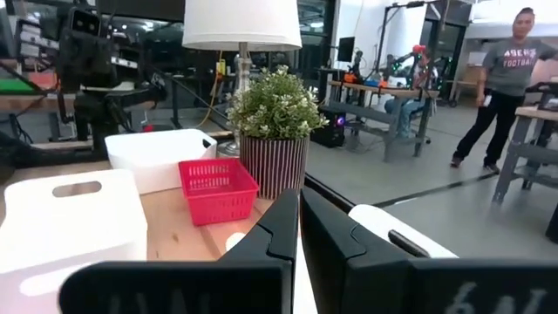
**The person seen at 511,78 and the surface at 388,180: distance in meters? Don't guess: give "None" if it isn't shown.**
About 1.46 metres

